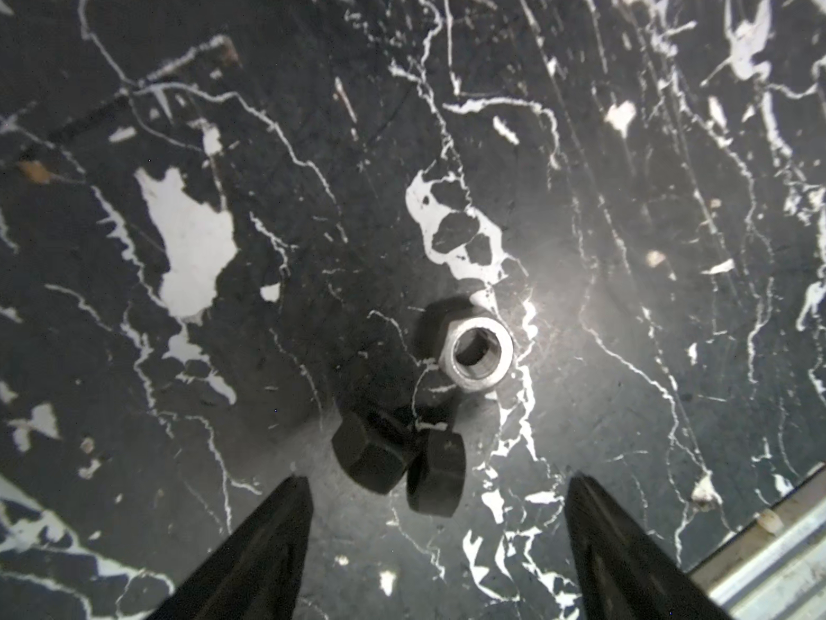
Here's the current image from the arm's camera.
The black nut located at (x=437, y=470) vs the silver nut located at (x=475, y=345), closer to tool tip? The black nut is nearest.
